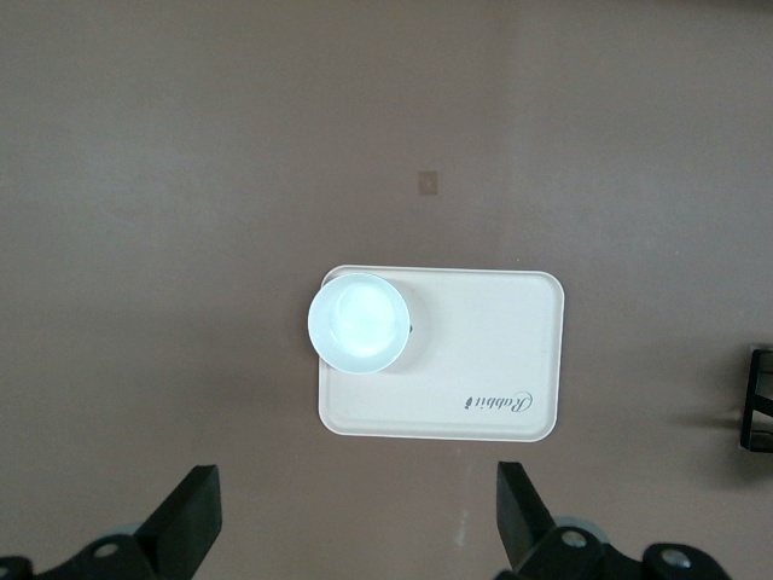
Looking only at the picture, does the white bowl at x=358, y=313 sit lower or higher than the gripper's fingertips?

higher

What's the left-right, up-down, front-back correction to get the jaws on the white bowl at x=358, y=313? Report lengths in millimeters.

left 31 millimetres, up 2 millimetres, forward 423 millimetres

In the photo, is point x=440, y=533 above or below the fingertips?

below

